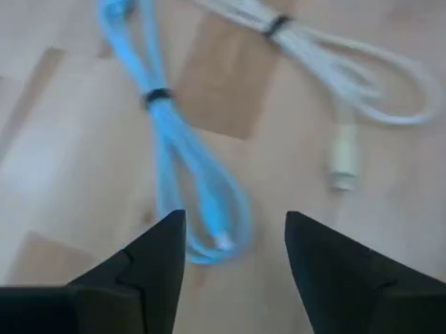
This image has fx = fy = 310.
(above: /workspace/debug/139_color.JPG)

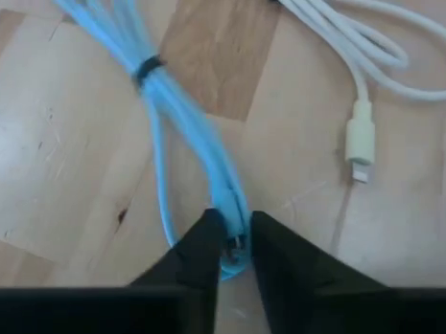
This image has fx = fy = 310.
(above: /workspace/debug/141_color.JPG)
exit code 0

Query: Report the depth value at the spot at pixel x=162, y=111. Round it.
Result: approx. 10 cm
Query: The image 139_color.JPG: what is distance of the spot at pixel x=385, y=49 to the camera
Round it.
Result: approx. 16 cm
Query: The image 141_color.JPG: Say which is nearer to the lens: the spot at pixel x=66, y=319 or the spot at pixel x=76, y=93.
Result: the spot at pixel x=66, y=319
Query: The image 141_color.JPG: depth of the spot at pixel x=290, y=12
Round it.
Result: approx. 10 cm
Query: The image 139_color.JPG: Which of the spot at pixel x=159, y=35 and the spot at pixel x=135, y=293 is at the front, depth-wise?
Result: the spot at pixel x=135, y=293
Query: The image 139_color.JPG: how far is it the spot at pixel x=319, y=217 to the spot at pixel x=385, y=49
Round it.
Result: approx. 9 cm
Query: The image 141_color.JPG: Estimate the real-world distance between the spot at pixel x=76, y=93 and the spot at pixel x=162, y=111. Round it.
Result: approx. 3 cm
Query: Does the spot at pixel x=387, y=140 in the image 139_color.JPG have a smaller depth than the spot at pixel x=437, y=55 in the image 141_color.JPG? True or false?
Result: false
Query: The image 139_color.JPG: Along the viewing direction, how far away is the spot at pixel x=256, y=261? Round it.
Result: approx. 13 cm
